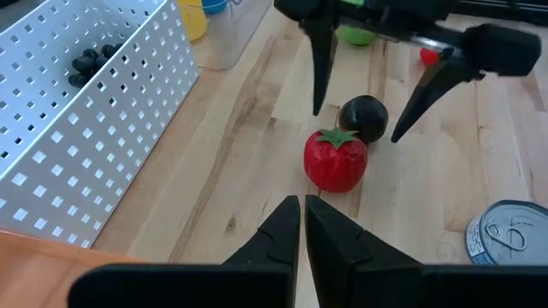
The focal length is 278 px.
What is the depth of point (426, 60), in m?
0.414
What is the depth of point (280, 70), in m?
0.424
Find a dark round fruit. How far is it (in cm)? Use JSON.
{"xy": [364, 117], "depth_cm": 31.2}
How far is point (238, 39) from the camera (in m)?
0.467
